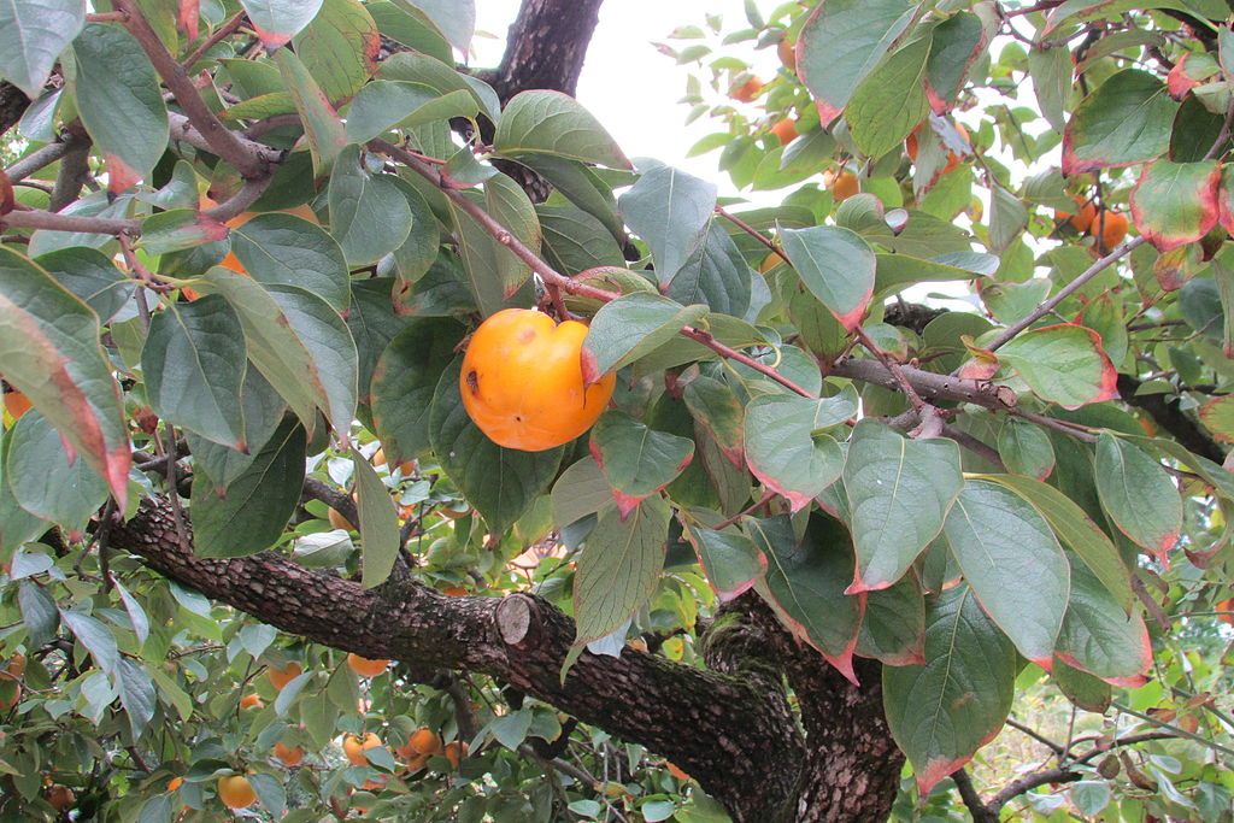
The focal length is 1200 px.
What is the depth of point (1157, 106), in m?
0.760
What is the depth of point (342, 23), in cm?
60.4
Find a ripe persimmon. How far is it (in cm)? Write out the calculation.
Pixel: (529, 380)
Edge pixels: (475, 330), (585, 430)
Size in the image = sqrt((585 - 475)**2 + (430 - 330)**2) = 149 px
Physical size ~ 7.4 cm
Distance from the camera = focal length * physical size / size in the image = 1200 * 7.4 / 149 = 59.6 cm
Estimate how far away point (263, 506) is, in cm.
69.6
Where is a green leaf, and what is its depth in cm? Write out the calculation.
Pixel: (952, 687)
Edge pixels: (922, 795), (971, 594)
Size in the image = sqrt((971 - 922)**2 + (795 - 594)**2) = 207 px
Physical size ~ 12.0 cm
Distance from the camera = focal length * physical size / size in the image = 1200 * 12.0 / 207 = 69.6 cm
